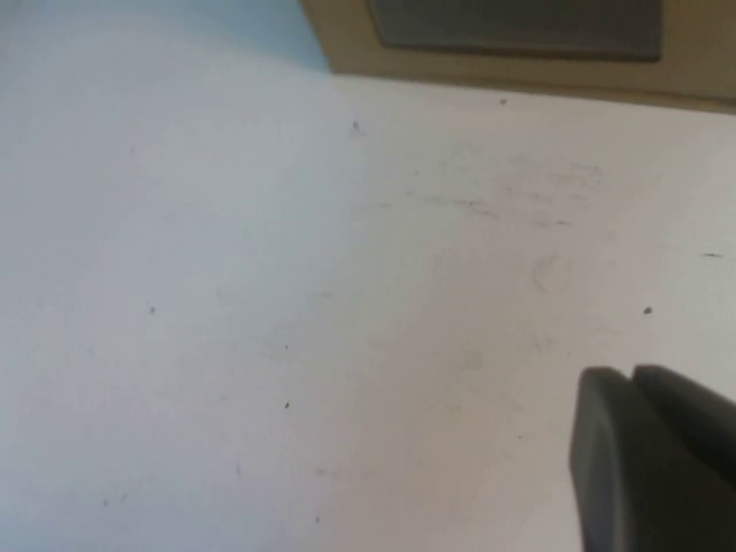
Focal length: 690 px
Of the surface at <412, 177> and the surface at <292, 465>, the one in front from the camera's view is the surface at <292, 465>.
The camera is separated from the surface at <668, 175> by 403 millimetres.
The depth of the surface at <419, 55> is 482 millimetres.
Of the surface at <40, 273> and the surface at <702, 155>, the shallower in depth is the surface at <702, 155>.
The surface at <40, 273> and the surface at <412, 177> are 284 millimetres apart.
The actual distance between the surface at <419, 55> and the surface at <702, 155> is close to 194 millimetres.
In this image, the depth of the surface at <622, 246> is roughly 388 millimetres.
